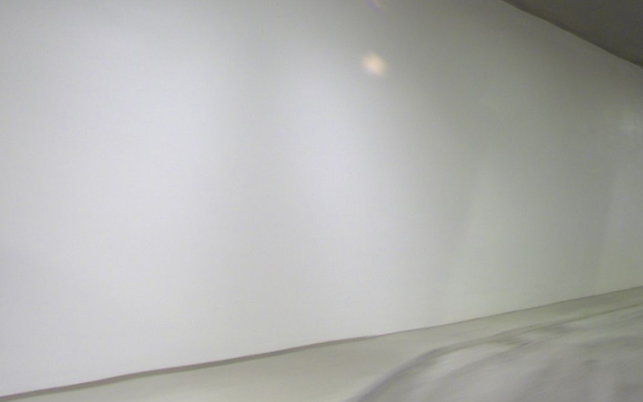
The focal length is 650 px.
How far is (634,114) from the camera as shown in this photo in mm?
13988

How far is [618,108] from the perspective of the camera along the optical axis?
13.3 meters

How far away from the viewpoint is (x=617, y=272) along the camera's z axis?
13.3 m

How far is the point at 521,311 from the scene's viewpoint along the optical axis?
32.5 ft

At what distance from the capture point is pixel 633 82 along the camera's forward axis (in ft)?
45.6

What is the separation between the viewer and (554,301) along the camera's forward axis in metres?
11.1

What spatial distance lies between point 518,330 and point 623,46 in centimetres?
661

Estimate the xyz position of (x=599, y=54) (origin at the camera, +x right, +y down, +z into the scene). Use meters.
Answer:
(4.80, -2.47, 12.56)

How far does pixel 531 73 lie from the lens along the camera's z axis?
34.4 ft

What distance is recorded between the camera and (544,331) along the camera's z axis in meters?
8.94

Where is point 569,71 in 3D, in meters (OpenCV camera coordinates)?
(3.94, -2.03, 11.55)

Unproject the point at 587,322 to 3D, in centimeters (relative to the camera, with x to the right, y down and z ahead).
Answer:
(360, 164, 977)

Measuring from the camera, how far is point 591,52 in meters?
12.3

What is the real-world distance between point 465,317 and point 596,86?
5586mm
